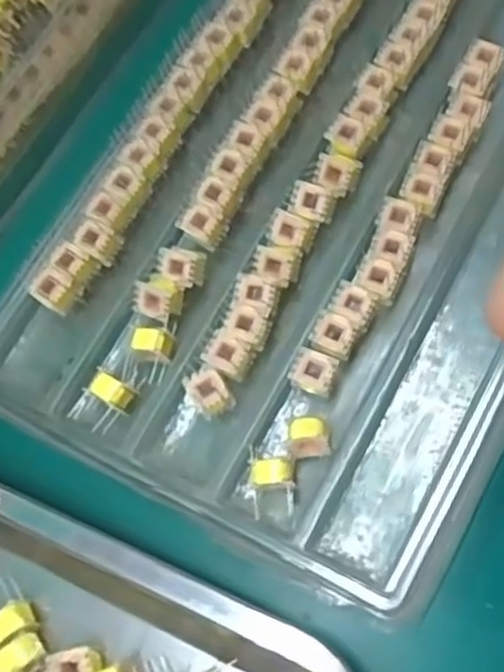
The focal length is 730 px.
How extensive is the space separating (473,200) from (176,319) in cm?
13.6

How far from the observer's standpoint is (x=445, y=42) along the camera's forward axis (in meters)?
0.335

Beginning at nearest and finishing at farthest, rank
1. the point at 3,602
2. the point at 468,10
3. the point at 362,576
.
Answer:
the point at 362,576
the point at 3,602
the point at 468,10

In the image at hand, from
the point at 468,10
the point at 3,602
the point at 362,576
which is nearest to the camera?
the point at 362,576

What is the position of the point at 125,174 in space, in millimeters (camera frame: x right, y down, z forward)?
(-51, -68, 327)

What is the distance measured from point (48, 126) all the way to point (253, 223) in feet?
0.380

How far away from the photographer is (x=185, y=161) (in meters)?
0.343

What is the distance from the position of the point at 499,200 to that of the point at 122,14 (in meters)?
0.199

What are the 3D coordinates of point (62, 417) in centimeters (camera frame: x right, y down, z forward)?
(-7.3, 3.3, 30.8)

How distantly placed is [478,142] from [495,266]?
0.057 meters

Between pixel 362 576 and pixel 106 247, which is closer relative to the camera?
pixel 362 576

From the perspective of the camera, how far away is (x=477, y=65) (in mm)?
308

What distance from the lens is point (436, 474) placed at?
27.2cm

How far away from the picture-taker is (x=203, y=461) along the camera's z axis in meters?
0.300

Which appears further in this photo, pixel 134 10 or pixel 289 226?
pixel 134 10

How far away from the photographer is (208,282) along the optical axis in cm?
32.3

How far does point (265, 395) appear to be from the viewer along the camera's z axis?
0.307 metres

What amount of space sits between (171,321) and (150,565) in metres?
0.098

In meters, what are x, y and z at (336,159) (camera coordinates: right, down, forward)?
(0.036, -0.073, 0.306)

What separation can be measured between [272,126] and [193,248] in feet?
0.204

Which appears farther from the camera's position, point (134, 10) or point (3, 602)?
point (134, 10)

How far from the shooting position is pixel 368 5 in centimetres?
35.2

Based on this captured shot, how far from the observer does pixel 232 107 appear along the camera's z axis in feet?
1.163
